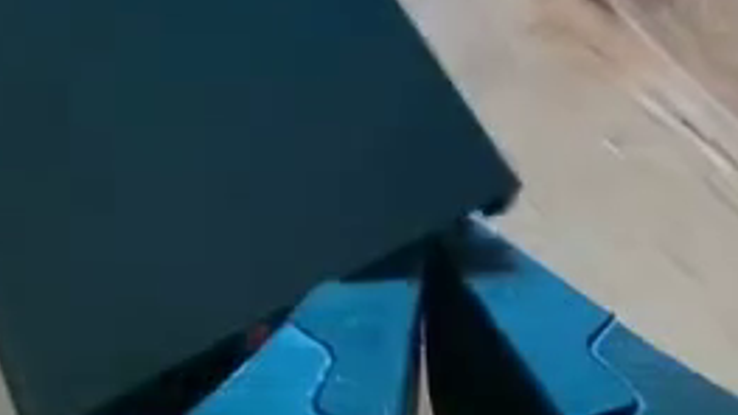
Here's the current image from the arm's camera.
So how far away from us is the surface at [472, 307] in this picture? Roughly is fine. ~8 cm.
Can you tell how far the surface at [385, 391] is from the camera? Roughly is fine. ~6 cm.
Can you tell me which is farther away, the surface at [486, 57] or the surface at [231, 410]? The surface at [486, 57].
Find the real distance, not the image one, between the surface at [486, 57] and the surface at [385, 391]. Roughly is fine. ~10 cm.
how about the surface at [307, 312], is it farther than 10 cm from the camera No.
Depth-wise, which is further back, the surface at [472, 273] or the surface at [618, 267]? The surface at [618, 267].
